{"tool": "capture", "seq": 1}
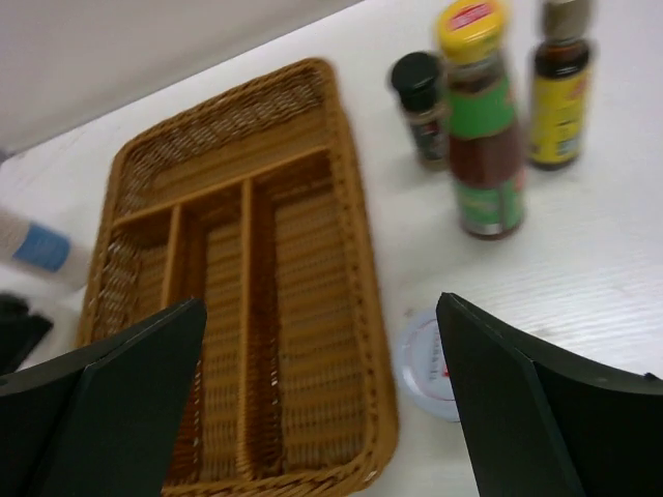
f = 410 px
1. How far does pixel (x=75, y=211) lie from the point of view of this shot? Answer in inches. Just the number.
23.2
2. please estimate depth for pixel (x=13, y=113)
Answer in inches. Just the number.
28.0
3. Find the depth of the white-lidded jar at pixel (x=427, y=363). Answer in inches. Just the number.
8.8
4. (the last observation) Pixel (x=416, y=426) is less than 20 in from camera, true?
Yes.
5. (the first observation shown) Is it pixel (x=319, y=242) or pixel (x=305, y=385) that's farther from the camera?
pixel (x=319, y=242)
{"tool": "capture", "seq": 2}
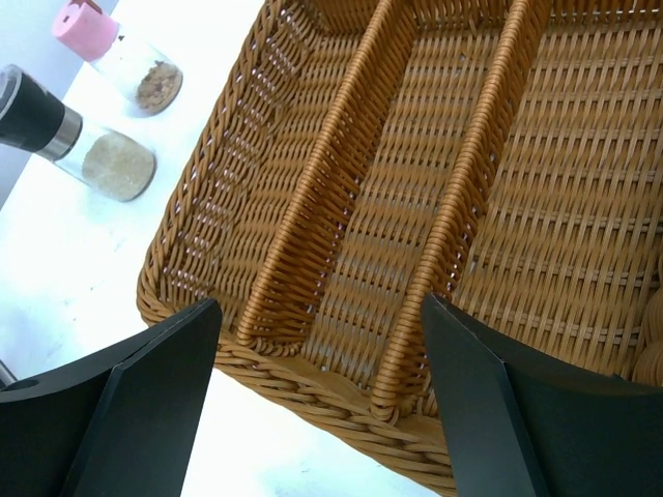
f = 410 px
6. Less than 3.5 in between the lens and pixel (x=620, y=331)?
No.
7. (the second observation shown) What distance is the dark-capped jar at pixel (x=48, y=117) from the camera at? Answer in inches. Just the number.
12.8
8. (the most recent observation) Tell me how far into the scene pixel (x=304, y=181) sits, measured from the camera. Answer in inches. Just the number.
9.2
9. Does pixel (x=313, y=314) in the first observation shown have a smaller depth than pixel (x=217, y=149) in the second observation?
No.
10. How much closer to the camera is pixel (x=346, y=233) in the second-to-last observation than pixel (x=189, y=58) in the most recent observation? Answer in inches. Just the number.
5.3
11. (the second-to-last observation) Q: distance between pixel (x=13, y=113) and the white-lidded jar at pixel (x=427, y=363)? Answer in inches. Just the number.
33.3
